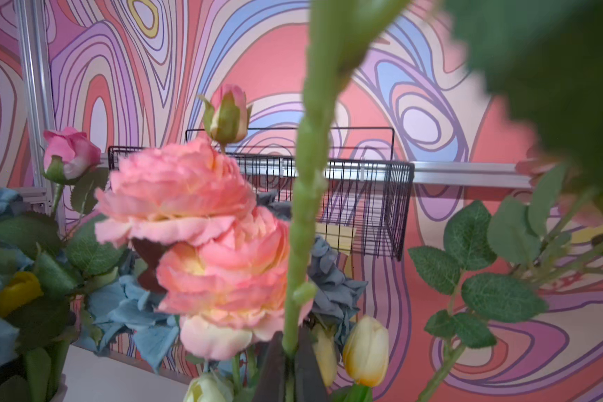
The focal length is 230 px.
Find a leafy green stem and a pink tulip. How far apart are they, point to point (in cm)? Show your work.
Leafy green stem: at (449, 361), depth: about 16.1 cm
Pink tulip: at (71, 145), depth: about 25.4 cm
Gap in the image plane: about 38.5 cm
Depth gap = 25.4 - 16.1 = 9.3 cm
Distance = sqrt(gap in the image plane^2 + depth gap^2) = sqrt(38.5^2 + 9.3^2) = 39.6 cm
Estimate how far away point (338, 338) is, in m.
0.189
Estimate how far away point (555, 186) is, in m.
0.144
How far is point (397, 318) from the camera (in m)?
0.414
